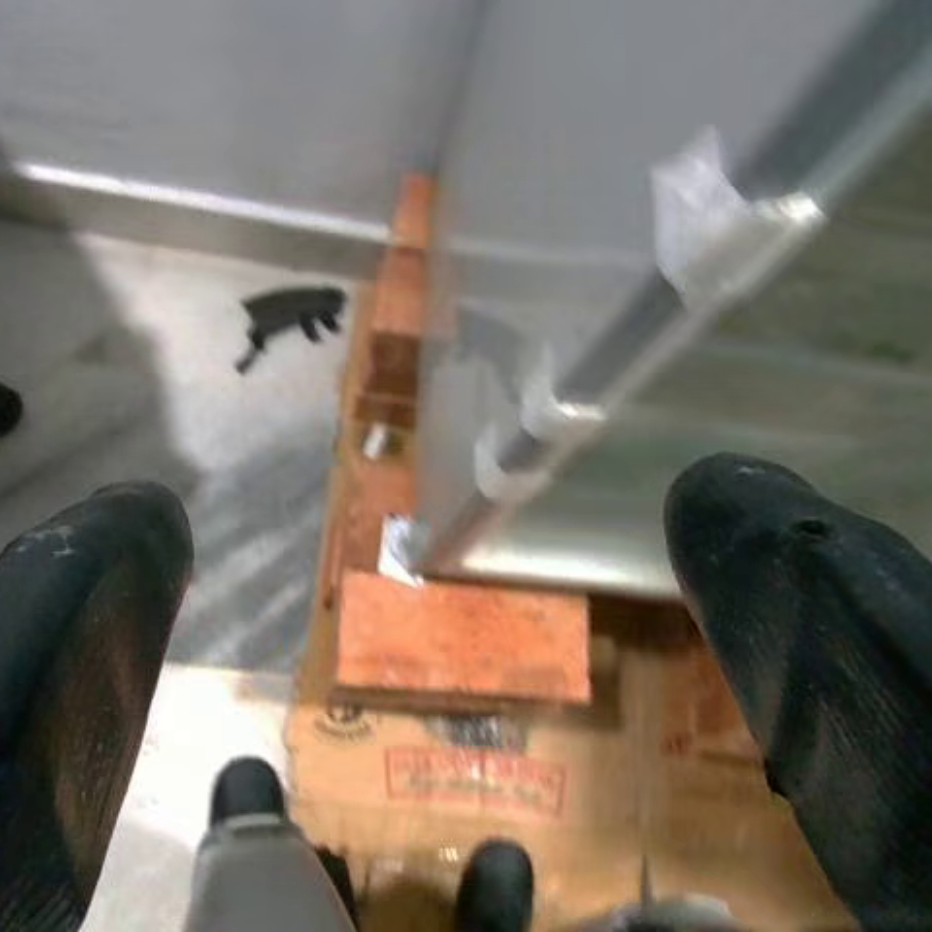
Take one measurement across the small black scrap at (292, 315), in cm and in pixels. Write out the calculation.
Physical size: about 12.2 cm
Edge pixels: (247, 335), (343, 293)
Size in pixels = sqrt((343 - 247)^2 + (335 - 293)^2) = 105 px
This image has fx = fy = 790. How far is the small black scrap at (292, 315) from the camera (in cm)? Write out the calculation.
Distance = focal length * physical size / size in pixels = 790 * 12.2 / 105 = 91.8 cm
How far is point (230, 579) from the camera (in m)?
0.796
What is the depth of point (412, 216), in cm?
75.6
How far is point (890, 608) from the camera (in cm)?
6.5
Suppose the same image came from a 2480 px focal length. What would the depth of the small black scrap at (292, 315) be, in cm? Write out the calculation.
Distance = focal length * physical size / size in pixels = 2480 * 12.2 / 105 = 288.2 cm
